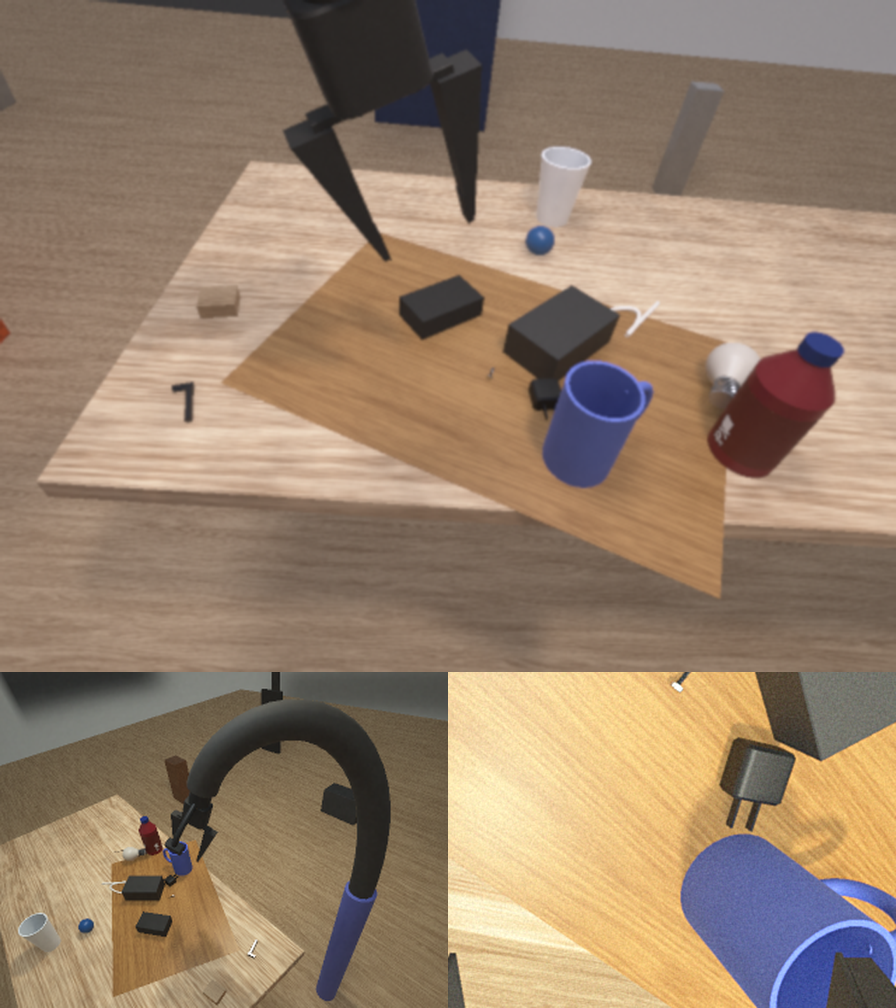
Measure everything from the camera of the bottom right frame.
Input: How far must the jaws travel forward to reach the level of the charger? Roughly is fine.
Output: 22cm or so.
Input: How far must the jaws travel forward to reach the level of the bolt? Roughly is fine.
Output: 23cm or so.
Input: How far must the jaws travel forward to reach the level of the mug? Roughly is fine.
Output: 15cm or so.
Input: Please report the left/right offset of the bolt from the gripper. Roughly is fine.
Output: Just about 2cm to the right.
